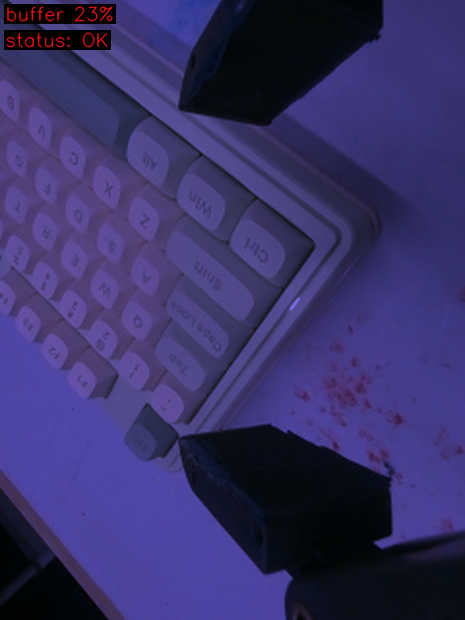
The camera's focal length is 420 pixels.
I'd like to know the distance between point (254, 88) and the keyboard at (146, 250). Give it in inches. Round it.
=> Just about 3 in.
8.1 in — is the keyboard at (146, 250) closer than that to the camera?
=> Yes.
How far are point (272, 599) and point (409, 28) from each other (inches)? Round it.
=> Around 10 in, point to point.
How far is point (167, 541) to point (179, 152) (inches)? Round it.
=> Roughly 10 in in a straight line.
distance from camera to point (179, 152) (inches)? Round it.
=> Looks like 5 in.
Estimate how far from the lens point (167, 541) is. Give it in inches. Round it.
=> Point (167, 541) sits about 11 in away.
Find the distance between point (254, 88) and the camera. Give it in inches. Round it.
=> I'd say 3 in.
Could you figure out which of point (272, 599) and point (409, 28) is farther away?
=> point (272, 599)
